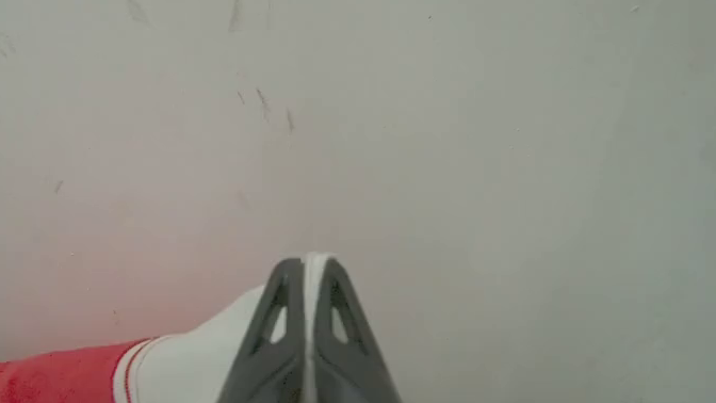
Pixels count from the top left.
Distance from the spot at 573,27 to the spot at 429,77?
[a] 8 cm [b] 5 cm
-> a
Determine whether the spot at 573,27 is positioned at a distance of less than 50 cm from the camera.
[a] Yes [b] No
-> a
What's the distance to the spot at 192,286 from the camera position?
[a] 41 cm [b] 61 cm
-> a
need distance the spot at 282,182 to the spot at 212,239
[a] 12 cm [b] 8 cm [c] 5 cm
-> b
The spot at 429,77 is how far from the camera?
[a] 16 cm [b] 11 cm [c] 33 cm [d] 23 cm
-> c
